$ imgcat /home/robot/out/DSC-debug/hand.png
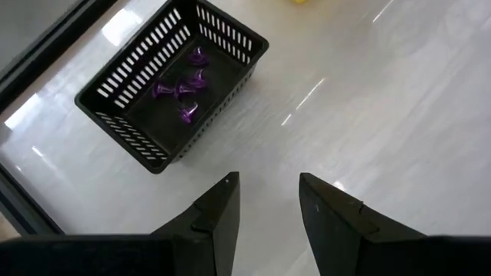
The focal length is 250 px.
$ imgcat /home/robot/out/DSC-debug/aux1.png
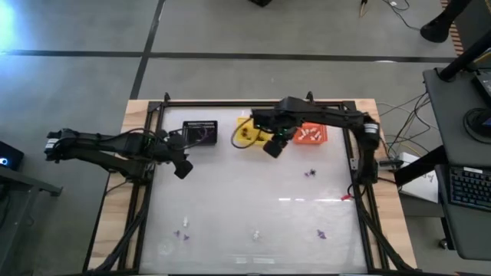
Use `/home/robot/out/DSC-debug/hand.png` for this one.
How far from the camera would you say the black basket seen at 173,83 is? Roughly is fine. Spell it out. Twenty-eight centimetres
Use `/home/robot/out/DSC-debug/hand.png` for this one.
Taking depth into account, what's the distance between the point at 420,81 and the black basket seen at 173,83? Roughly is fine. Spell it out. Twenty-seven centimetres
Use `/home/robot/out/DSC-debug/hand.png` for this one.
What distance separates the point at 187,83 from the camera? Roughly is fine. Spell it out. Twenty-eight centimetres
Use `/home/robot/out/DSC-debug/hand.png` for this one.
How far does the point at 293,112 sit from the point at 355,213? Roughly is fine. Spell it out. Twenty centimetres
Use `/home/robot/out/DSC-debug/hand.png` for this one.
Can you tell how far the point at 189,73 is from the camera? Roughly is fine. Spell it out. Twenty-eight centimetres
